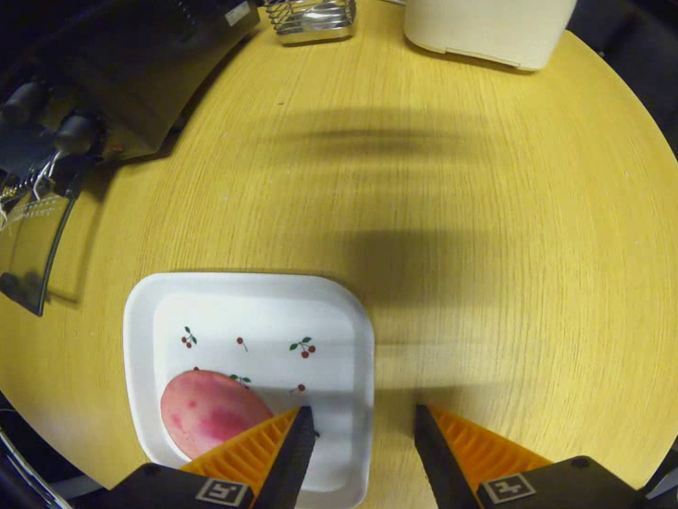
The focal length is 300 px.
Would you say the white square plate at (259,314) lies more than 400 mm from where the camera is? no
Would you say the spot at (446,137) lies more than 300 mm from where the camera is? no
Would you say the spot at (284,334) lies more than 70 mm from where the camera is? yes
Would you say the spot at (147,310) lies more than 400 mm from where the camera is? no
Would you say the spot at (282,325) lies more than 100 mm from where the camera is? yes
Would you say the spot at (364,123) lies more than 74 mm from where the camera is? yes
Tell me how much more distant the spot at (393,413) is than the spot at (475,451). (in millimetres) 56 mm
